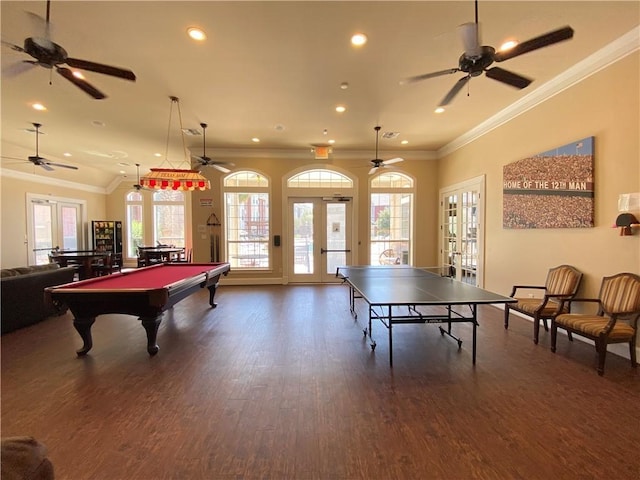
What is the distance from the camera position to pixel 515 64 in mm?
3490

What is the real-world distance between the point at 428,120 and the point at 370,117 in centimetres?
106

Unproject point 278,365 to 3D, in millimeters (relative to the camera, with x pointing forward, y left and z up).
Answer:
(3002, 420, -1272)

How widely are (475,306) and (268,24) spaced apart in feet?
11.2

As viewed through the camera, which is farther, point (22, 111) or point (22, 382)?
point (22, 111)

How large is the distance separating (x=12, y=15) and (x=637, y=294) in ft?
21.1

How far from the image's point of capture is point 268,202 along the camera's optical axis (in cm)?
731

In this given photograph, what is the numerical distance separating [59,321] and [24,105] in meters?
3.43

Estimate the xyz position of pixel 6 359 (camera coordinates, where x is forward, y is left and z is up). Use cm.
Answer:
(313, 331, -126)

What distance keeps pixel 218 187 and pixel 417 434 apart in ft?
21.6

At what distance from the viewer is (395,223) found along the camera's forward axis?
7.55 m

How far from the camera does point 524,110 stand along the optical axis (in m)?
4.42

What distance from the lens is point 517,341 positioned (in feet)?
11.9

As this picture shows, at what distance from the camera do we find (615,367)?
2922 mm

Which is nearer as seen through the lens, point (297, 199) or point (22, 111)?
point (22, 111)

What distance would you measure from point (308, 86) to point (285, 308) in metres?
3.46

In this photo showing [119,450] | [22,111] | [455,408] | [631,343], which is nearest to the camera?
[119,450]

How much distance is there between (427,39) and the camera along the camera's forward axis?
3033mm

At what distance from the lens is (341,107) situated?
15.3ft

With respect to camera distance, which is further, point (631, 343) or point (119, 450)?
point (631, 343)

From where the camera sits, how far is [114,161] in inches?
343

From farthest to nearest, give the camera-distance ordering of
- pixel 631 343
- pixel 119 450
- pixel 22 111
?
pixel 22 111, pixel 631 343, pixel 119 450

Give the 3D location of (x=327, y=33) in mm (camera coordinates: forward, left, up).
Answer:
(2943, -75, 2051)
